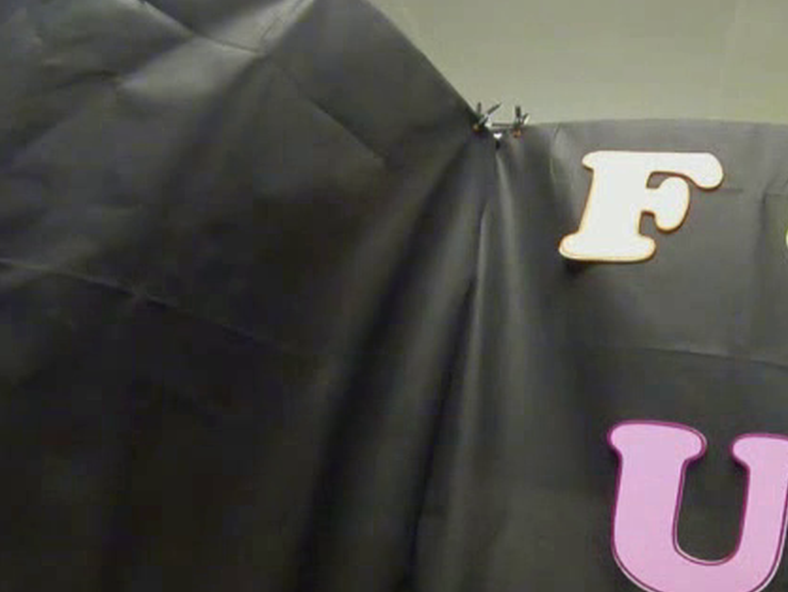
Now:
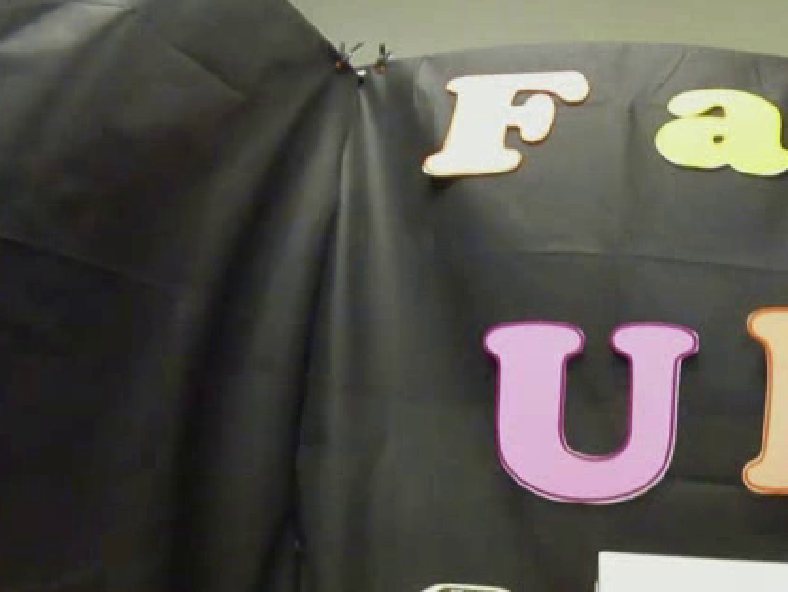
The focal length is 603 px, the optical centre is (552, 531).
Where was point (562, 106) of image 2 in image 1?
[696, 192]
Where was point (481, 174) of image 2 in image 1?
[616, 261]
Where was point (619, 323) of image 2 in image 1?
[740, 431]
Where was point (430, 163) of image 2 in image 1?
[566, 244]
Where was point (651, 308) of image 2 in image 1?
[772, 417]
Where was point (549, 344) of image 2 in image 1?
[671, 446]
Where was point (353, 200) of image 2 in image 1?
[489, 276]
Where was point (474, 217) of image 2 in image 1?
[606, 307]
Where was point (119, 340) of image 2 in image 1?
[259, 409]
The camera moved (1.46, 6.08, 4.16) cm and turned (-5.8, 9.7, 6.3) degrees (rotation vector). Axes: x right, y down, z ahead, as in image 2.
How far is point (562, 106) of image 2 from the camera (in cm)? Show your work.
Same point in image 1: (696, 192)
Lens distortion: too large to triangulate
Estimated depth ≈ 84.5 cm
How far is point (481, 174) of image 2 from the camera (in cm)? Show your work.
Same point in image 1: (616, 261)
Lens distortion: too large to triangulate
Estimated depth ≈ 86.7 cm
